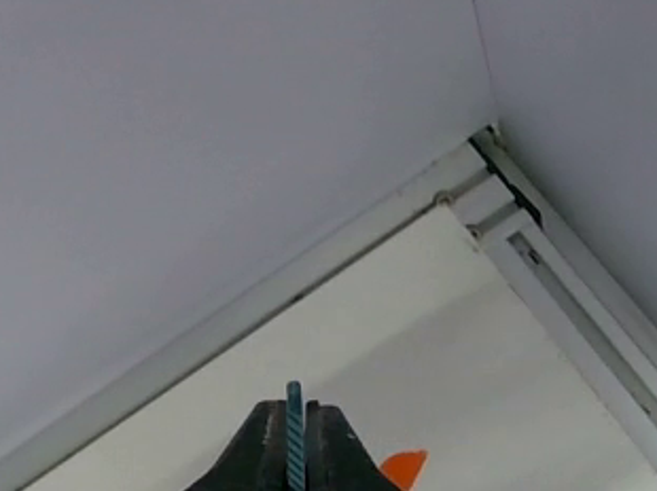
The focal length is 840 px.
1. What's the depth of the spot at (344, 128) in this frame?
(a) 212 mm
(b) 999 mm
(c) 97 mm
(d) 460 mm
(d) 460 mm
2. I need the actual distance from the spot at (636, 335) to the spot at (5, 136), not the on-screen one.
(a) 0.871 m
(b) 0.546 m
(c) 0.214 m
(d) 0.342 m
(d) 0.342 m
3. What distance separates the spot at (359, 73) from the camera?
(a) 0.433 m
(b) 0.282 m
(a) 0.433 m
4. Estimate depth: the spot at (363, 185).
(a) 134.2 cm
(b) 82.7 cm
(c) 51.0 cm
(c) 51.0 cm
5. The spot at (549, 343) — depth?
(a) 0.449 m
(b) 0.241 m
(a) 0.449 m
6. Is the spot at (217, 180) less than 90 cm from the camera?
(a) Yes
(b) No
(a) Yes
